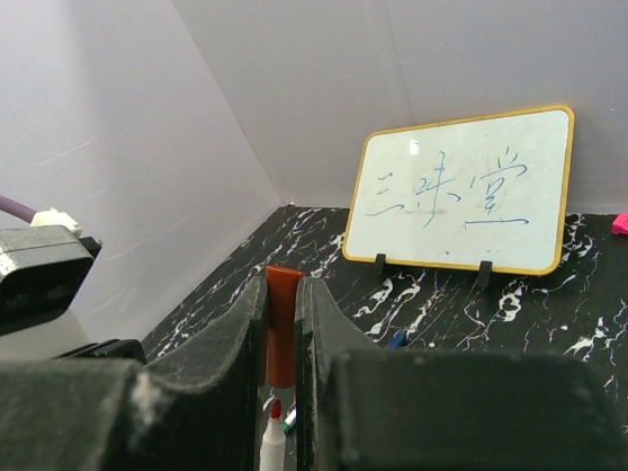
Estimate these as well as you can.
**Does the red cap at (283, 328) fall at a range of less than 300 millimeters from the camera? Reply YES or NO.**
YES

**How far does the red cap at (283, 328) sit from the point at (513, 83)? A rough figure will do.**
533 millimeters

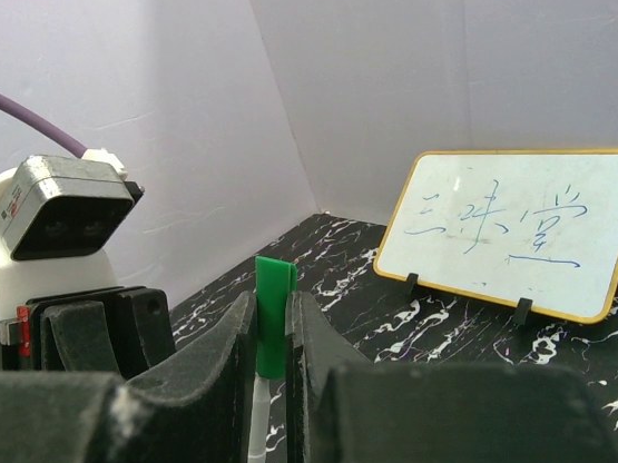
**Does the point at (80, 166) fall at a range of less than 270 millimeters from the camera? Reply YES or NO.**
YES

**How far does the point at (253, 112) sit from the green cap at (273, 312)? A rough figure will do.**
783 millimeters

